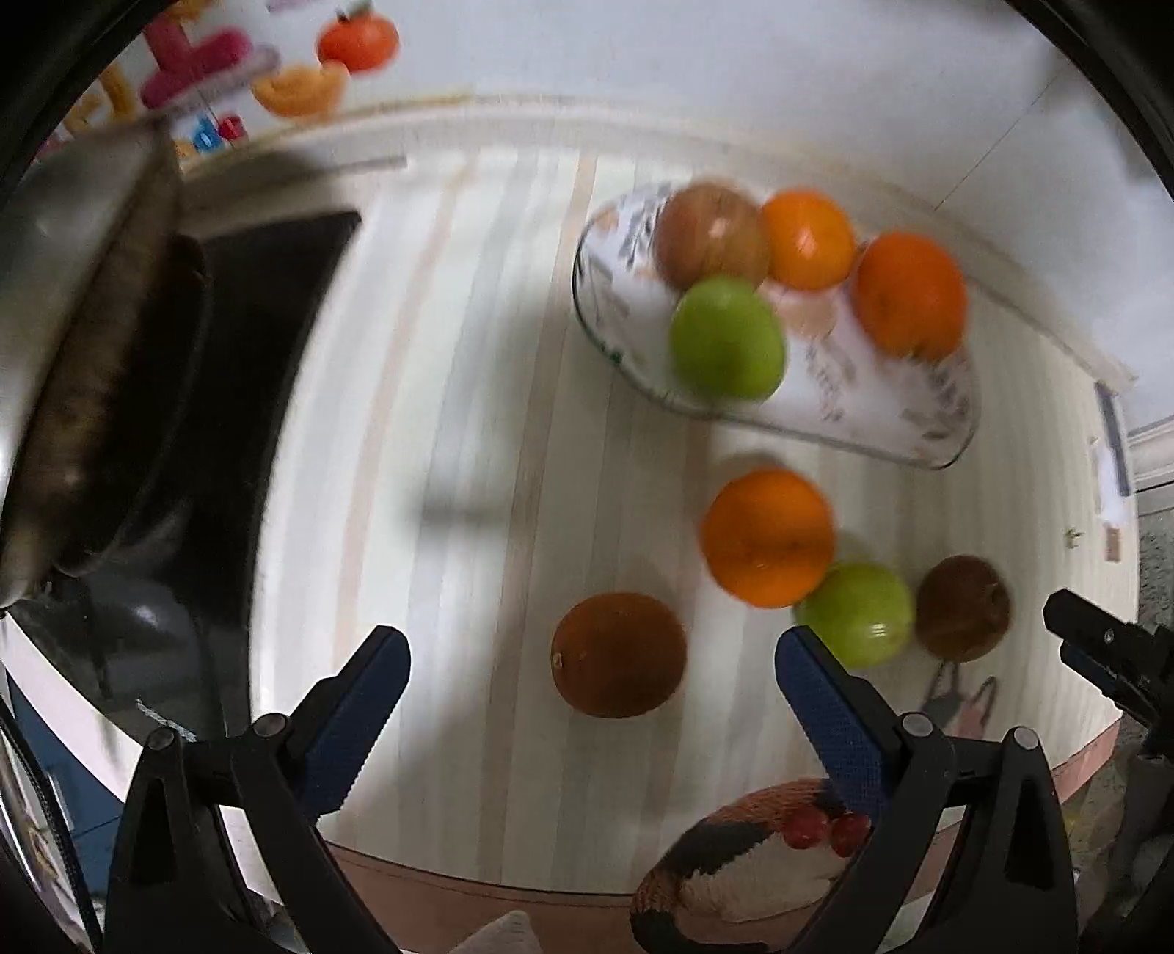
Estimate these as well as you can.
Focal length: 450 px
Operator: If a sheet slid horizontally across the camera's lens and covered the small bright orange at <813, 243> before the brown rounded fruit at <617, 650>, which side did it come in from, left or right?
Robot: right
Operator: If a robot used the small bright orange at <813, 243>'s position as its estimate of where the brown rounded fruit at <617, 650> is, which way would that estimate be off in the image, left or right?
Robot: right
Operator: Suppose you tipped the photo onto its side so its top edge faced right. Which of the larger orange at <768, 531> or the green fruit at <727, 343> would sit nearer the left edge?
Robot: the larger orange
